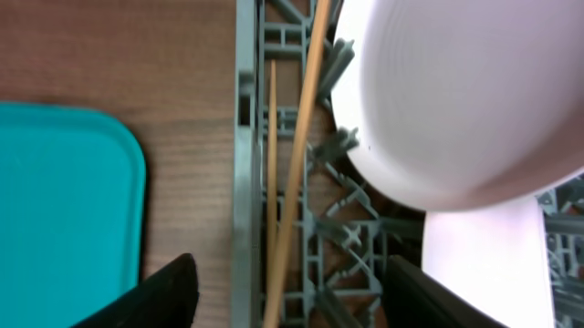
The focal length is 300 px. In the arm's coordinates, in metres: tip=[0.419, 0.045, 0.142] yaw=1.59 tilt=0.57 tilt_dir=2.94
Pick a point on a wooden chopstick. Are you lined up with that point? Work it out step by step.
Wooden chopstick: at (278, 269)
Going straight down, the gripper lands at: (266, 231)
Gap right in the picture: about 0.009 m
Gap up in the picture: about -0.026 m
Picture right, in the arm's axes = (cos(yaw), sin(yaw)) = (cos(1.59), sin(1.59)) = (-0.019, 1.000)
Picture up, in the arm's axes = (-sin(yaw), cos(yaw)) = (-1.000, -0.019)
Move = gap right * picture right + gap up * picture up = 0.009 * (-0.019, 1.000) + (-0.026) * (-1.000, -0.019) = (0.026, 0.009) m
New position = tip + move = (0.419, 0.045) + (0.026, 0.009) = (0.445, 0.054) m
Distance to move = sqrt(0.026^2 + 0.009^2) = 0.028 m
Lined up (within 0.02 m)? 0.028 >= 0.02, so no
